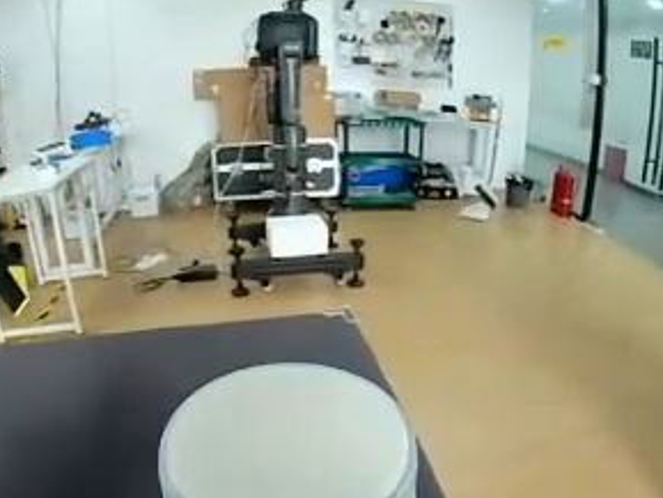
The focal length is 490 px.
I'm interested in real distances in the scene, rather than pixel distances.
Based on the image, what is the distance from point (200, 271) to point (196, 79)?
2.06 m

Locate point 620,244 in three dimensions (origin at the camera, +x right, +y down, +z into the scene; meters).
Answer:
(2.329, -0.140, 3.451)

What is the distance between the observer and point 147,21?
3685mm

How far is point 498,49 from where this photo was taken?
4391 mm

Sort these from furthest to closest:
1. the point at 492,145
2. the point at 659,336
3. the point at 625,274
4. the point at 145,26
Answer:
the point at 492,145 → the point at 145,26 → the point at 625,274 → the point at 659,336

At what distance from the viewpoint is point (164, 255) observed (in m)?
2.96

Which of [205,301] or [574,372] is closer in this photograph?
[574,372]

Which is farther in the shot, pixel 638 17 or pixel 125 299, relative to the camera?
pixel 638 17

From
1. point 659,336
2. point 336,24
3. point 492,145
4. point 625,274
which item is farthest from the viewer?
point 492,145

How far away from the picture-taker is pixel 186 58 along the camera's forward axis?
3874 mm

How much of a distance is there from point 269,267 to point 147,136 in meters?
2.32

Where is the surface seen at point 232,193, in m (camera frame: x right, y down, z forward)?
(-0.726, -0.424, 3.573)

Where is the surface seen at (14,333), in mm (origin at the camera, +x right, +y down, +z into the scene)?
(-1579, 354, 2031)

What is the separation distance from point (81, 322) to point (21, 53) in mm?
2948

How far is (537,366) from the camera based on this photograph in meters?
1.90

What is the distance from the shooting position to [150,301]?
2386 mm

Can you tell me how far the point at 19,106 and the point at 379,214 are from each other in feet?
10.94

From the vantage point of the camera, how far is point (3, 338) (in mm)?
1956

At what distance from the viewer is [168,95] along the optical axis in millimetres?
3934

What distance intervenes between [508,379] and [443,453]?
53.4 cm

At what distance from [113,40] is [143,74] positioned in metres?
0.44

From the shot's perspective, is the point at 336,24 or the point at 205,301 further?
the point at 336,24

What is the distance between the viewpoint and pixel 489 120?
4401 millimetres
